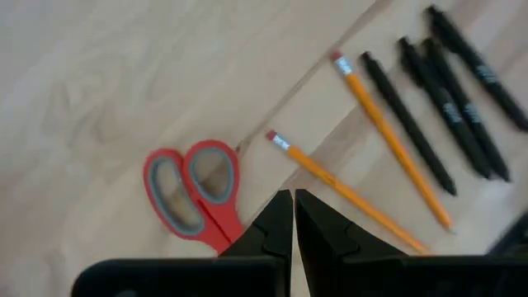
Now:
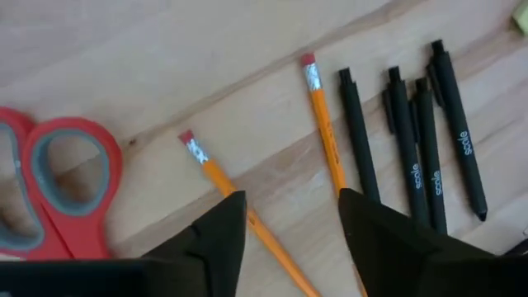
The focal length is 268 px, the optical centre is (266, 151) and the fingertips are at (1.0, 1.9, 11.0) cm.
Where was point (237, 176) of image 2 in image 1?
[312, 153]
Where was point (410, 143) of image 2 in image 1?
[436, 90]
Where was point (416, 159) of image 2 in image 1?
[445, 100]
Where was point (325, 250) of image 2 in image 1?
[397, 191]
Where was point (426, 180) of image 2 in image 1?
[462, 112]
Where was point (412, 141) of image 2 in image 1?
[438, 87]
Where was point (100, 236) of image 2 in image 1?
[237, 215]
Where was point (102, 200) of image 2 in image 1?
[232, 190]
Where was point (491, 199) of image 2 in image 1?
out of view
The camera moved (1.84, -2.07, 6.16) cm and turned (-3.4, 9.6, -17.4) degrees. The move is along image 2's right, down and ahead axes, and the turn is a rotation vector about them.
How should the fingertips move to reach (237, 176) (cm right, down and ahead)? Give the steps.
Match in image 1: (312, 153)
Lens distortion: small
Without the rotation = (312, 153) rotated by (3.4, -9.6, 17.4) degrees = (267, 144)
Parallax in y = 144 - 176 = -32 px
Pixels from centre = 144 - 151 = -7 px
Depth = (focal length * move down - pixels from centre * move ahead) / parallax = (268 * (-2.07) - (-7) * 6.16) / (-32) = (-554.76 - (-43.12)) / (-32) = -511.64 / (-32) = 16.0 cm
Right of the camera = (x - centre x) * depth / focal length = (237 - 266) * 16.0 / 268 = -1.7 cm
Down from the camera = (y - centre y) * depth / focal length = (176 - 151) * 16.0 / 268 = 1.5 cm
From the fingertips = (right, down, depth) - fingertips = (-1.7, 1.5, 16.0) - (1.0, 1.9, 11.0) = (-2.7, -0.4, 5.0) cm
Between the fingers? no
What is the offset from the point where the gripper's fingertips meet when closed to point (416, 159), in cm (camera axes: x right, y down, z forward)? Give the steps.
Match in image 1: (445, 100)
Lens distortion: small
Without the rotation = (445, 100) rotated by (3.4, -9.6, 17.4) degrees = (396, 134)
Parallax in y = 134 - 159 = -25 px
Pixels from centre = 134 - 151 = -17 px
Depth = (focal length * move down - pixels from centre * move ahead) / parallax = (268 * (-2.07) - (-17) * 6.16) / (-25) = (-554.76 - (-104.72)) / (-25) = -450.04 / (-25) = 18.0 cm
Right of the camera = (x - centre x) * depth / focal length = (416 - 266) * 18.0 / 268 = 10.1 cm
Down from the camera = (y - centre y) * depth / focal length = (159 - 151) * 18.0 / 268 = 0.5 cm
From the fingertips = (right, down, depth) - fingertips = (10.1, 0.5, 18.0) - (1.0, 1.9, 11.0) = (9.1, -1.4, 7.0) cm
Between the fingers? no
